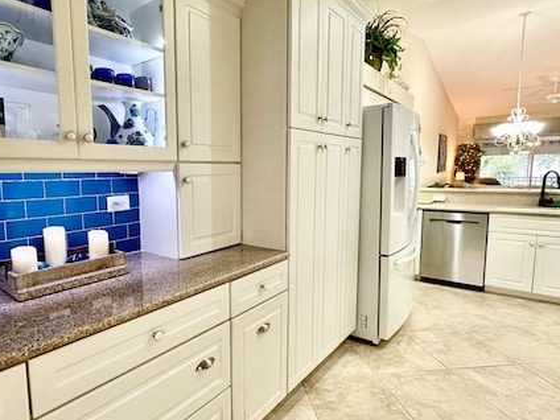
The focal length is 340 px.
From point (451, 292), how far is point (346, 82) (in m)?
2.81

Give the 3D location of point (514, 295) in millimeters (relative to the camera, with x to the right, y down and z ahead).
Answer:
(2355, 873, 3920)

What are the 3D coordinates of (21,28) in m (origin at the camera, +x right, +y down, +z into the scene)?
(-0.89, -0.62, 1.05)

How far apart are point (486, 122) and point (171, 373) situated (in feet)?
28.6

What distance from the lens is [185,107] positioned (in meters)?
1.53

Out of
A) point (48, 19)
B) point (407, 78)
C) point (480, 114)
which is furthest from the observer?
point (480, 114)

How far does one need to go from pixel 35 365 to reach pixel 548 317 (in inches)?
159

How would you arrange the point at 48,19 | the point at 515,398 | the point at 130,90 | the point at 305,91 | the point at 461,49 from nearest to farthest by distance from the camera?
1. the point at 48,19
2. the point at 130,90
3. the point at 305,91
4. the point at 515,398
5. the point at 461,49

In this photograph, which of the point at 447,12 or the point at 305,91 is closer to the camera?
the point at 305,91

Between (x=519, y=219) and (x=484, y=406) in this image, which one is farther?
(x=519, y=219)

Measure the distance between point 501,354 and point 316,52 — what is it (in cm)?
249

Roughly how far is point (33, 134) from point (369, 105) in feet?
7.60

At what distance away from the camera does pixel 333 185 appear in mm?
2162

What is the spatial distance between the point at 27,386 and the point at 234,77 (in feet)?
5.18

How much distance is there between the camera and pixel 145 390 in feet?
3.59

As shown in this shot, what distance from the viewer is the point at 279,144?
1.75 metres

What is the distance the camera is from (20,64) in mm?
1028

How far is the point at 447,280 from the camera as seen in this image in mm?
4159

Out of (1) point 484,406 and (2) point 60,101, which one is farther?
(1) point 484,406

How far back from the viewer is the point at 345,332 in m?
2.51

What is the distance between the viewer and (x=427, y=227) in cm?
416

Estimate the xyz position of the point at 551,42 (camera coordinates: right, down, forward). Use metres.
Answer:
(3.62, -2.29, 5.25)

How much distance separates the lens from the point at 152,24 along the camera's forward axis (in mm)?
1426
